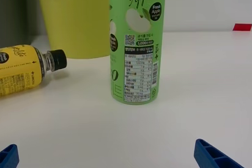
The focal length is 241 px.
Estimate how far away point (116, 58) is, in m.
0.289
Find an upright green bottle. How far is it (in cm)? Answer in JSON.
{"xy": [137, 15], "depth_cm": 25.3}
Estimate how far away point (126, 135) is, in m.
0.254
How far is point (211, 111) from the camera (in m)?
0.290
